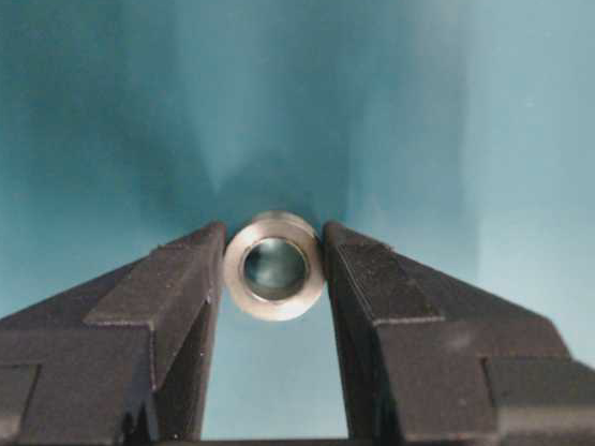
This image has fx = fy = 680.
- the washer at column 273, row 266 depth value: 16.8 cm
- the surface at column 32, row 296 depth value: 16.7 cm
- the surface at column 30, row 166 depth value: 16.2 cm
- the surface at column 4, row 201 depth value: 16.3 cm
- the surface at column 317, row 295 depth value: 16.3 cm
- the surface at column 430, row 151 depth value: 16.4 cm
